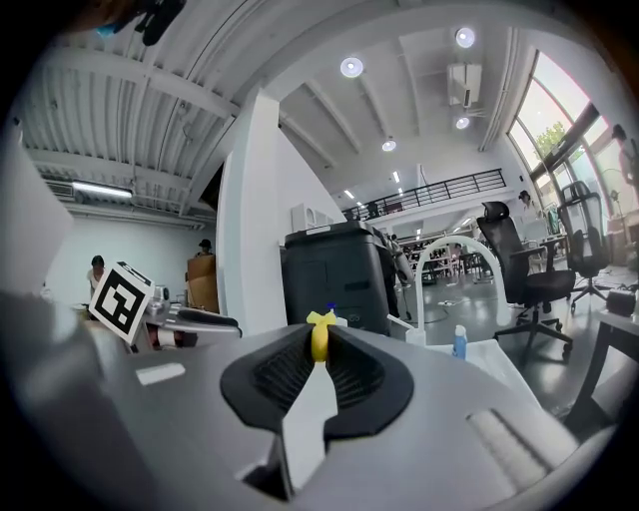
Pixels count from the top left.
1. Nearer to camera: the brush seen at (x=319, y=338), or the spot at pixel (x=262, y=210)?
The brush seen at (x=319, y=338) is closer to the camera.
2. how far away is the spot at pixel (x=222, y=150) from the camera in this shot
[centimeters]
Close to 143.3 centimeters.
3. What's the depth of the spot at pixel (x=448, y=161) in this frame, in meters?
About 3.932 meters.
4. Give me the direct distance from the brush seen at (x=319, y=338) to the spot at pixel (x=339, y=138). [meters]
~6.363 meters
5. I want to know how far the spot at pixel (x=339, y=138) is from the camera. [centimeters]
That's 483.2 centimeters.
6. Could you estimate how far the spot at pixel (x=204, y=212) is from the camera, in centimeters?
Looks like 290.1 centimeters.
